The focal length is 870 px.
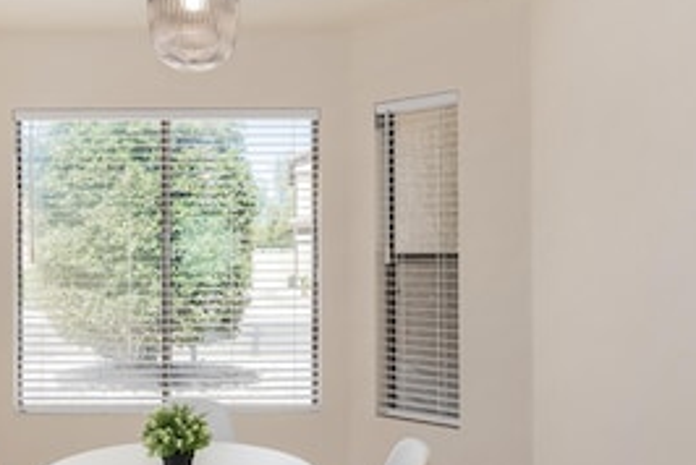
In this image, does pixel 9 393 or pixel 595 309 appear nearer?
pixel 595 309

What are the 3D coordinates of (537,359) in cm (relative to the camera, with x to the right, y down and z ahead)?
(75, 52, 368)

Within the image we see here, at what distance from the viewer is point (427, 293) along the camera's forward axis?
409 centimetres

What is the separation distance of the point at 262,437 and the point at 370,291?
2.91 ft

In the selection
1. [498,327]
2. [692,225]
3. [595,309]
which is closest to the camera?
[692,225]

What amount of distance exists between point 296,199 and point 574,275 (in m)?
1.44

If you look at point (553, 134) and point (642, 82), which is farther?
point (553, 134)

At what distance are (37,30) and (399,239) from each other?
2002 millimetres

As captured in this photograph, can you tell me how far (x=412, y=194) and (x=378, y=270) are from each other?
0.39 meters

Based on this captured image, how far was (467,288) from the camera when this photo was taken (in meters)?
3.92

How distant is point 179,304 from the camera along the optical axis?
4.19 meters

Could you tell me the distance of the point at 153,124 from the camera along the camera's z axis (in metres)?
4.16

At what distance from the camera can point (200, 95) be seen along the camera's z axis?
4.16 metres

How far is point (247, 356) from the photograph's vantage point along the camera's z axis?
4244 mm

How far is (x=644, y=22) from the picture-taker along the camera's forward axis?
289 cm

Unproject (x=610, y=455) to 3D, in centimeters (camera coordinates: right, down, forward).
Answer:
(87, 76, 309)

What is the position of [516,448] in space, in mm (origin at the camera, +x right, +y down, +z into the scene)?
(687, 906, 3757)

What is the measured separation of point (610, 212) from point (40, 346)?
265 cm

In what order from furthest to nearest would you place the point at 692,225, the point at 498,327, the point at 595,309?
the point at 498,327, the point at 595,309, the point at 692,225

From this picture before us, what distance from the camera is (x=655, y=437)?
2.81 m

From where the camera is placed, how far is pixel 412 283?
4139 millimetres

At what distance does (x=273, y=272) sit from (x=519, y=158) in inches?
50.6
